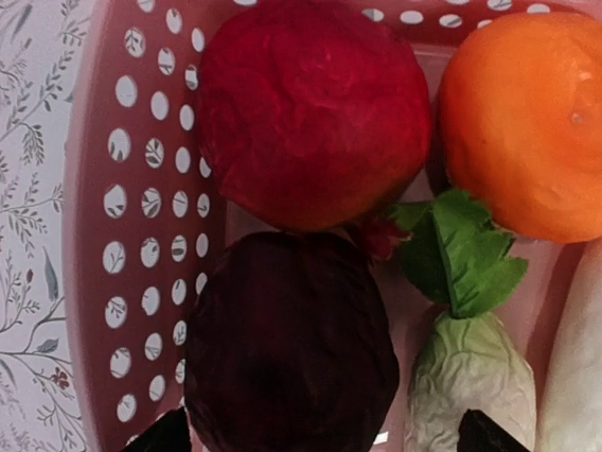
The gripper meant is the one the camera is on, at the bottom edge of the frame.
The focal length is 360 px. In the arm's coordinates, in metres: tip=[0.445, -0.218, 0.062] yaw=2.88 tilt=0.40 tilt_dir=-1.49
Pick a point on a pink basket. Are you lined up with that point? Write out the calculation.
Pink basket: pixel (94, 212)
Going straight down, the gripper lands at: (324, 432)
Offset right in the picture ~ -0.054 m
Offset up in the picture ~ 0.062 m
Picture right, in the arm's axes = (cos(yaw), sin(yaw)) = (cos(2.88), sin(2.88)) = (-0.966, 0.259)
Picture up, in the arm's axes = (-sin(yaw), cos(yaw)) = (-0.259, -0.966)
Move = offset right * picture right + offset up * picture up = -0.054 * (-0.966, 0.259) + 0.062 * (-0.259, -0.966) = (0.036, -0.074) m
New position = tip + move = (0.445, -0.218) + (0.036, -0.074) = (0.481, -0.292) m
Length of the move = sqrt(0.036**2 + (-0.074)**2) = 0.082 m
Lined up (within 0.02 m)? 0.082 >= 0.02, so no
